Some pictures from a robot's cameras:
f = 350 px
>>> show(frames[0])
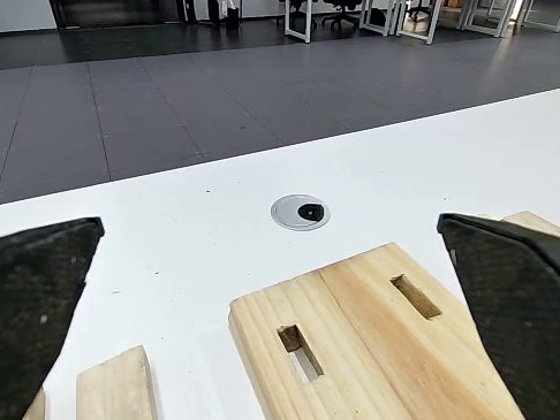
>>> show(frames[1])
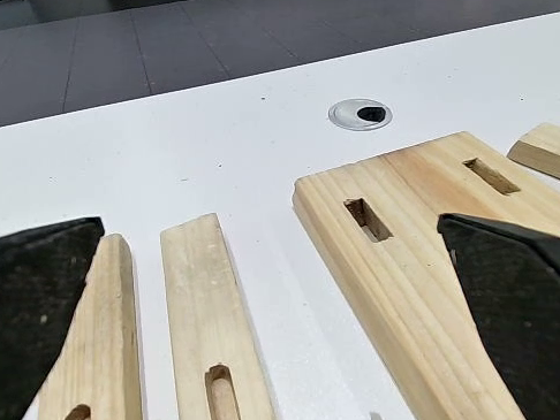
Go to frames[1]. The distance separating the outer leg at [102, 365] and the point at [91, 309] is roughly 37 mm.
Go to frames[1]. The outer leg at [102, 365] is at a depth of 167 mm.
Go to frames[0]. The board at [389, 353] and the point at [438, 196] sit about 252 mm from each other.
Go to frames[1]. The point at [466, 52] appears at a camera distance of 474 mm.
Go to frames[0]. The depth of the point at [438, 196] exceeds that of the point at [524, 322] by 337 mm.
